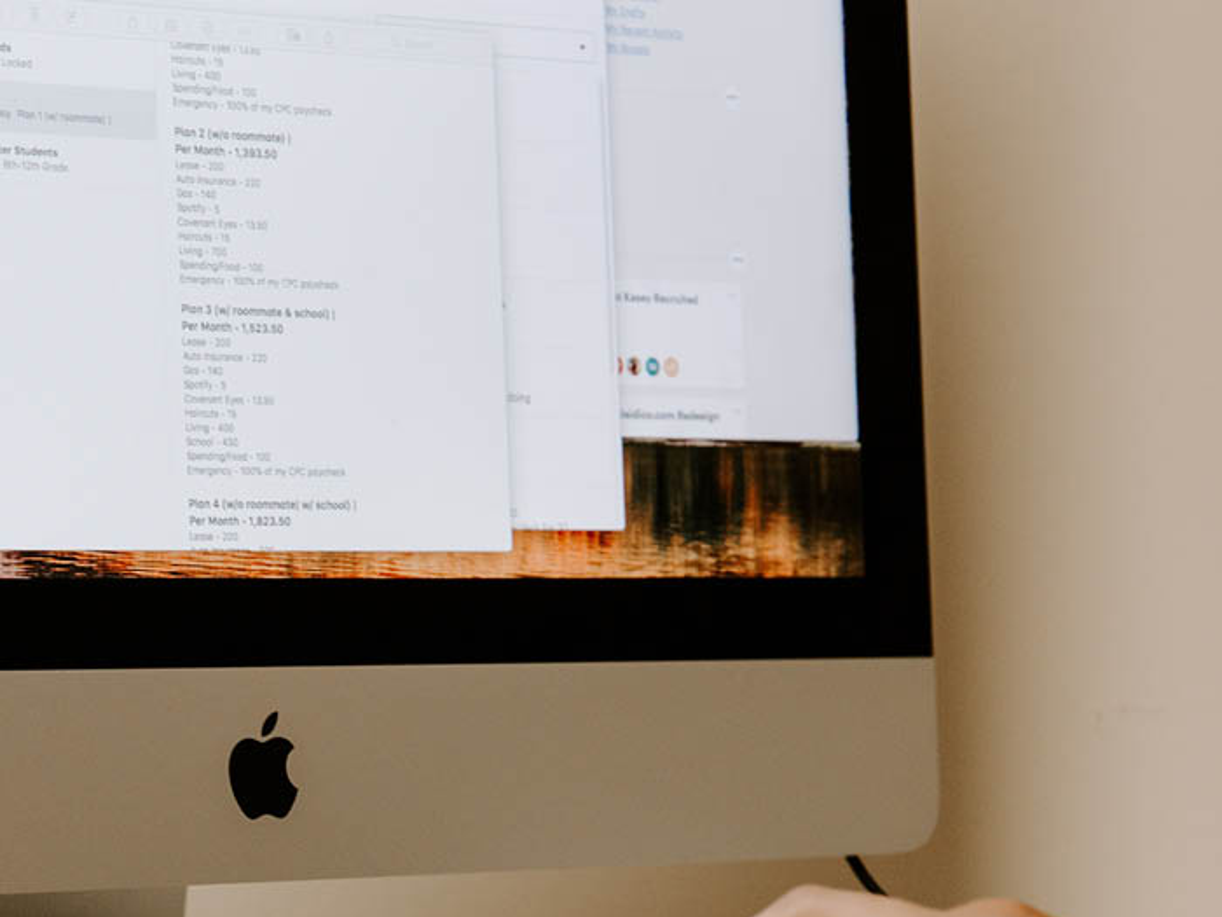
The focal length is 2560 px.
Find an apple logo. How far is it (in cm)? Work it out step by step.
Location: (262, 774)
Edges: (260, 818), (267, 715)
Size in the image = √((267 − 260)² + (818 − 715)²) = 103 px
Real size ≈ 3.7 cm
Distance from the camera = focal length × real size ÷ size in the image = 2560 × 3.7 ÷ 103 = 92.0 cm
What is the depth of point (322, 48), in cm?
93.8
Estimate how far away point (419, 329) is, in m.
0.95
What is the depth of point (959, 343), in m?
1.25
